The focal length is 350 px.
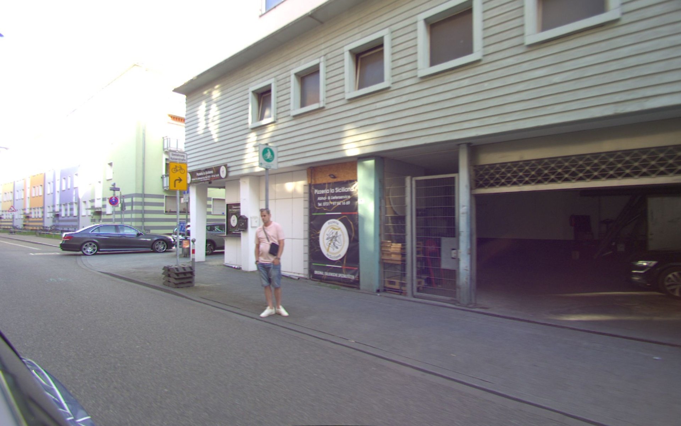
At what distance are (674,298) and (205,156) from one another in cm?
1308

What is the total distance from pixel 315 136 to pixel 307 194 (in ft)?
5.60

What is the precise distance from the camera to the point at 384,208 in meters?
8.08

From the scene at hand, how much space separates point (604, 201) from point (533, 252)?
3638 millimetres

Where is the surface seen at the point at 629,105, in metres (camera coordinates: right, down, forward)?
(3.95, -1.38, 4.76)

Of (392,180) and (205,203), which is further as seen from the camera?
(205,203)

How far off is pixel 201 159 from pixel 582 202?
50.2ft

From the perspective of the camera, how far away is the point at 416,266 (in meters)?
8.72

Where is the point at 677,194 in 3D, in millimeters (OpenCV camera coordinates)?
(11697, -566, 12091)

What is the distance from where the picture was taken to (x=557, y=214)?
14779 millimetres

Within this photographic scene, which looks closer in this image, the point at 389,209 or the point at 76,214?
the point at 389,209

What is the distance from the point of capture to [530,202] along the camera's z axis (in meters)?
15.4

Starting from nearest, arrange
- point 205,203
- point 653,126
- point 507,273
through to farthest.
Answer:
point 653,126, point 507,273, point 205,203

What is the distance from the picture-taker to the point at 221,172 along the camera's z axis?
11576mm

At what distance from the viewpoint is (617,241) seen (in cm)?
1400

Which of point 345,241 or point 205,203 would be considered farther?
point 205,203

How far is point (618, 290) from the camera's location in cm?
787

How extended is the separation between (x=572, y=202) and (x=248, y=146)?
13.1 m

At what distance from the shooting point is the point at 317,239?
9.14 m

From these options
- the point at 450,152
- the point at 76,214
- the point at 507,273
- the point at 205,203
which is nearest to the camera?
the point at 450,152

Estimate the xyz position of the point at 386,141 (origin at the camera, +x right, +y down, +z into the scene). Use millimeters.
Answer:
(1071, -1418, 7400)

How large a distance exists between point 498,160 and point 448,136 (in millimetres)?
1077

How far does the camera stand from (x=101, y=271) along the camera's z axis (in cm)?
1093
